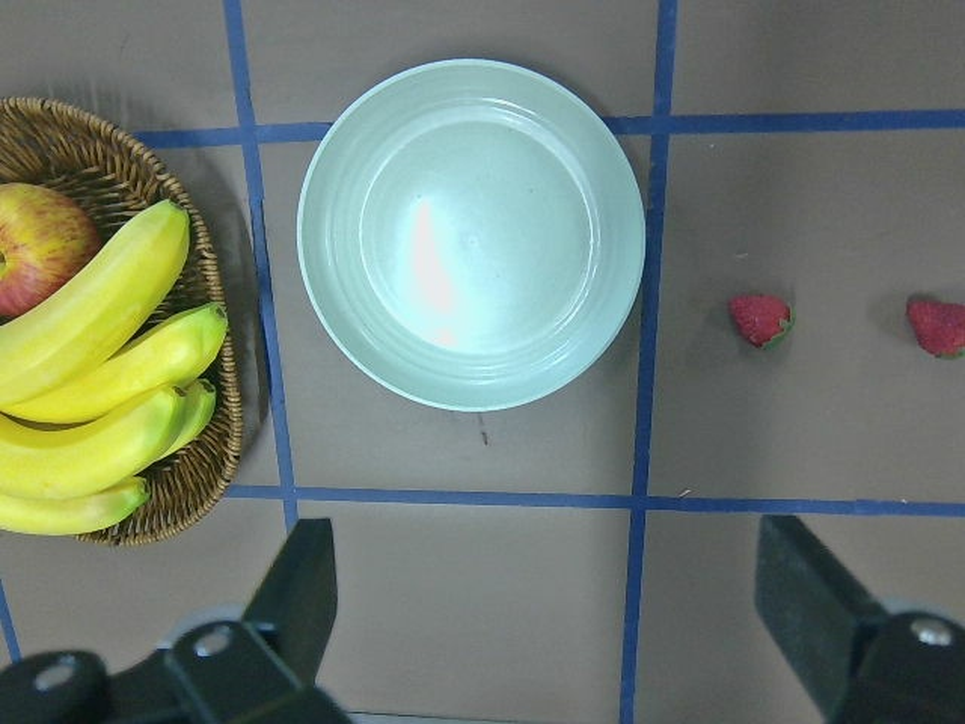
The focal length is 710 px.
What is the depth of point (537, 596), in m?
0.498
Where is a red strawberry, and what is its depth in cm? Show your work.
Pixel: (762, 317)
Opposite edges: (741, 296), (781, 337)
Size in the image = √((781 − 741)² + (337 − 296)²) = 57 px
Actual size ≈ 3.3 cm
Depth = focal length × actual size ÷ size in the image = 710 × 3.3 ÷ 57 = 41.1 cm
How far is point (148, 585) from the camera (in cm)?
52.5
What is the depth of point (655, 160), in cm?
40.0
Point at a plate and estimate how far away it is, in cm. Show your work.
Pixel: (471, 207)
Opposite edges: (471, 59), (471, 411)
Size in the image = 411 − 59 = 352 px
Actual size ≈ 19.8 cm
Depth = focal length × actual size ÷ size in the image = 710 × 19.8 ÷ 352 = 39.9 cm
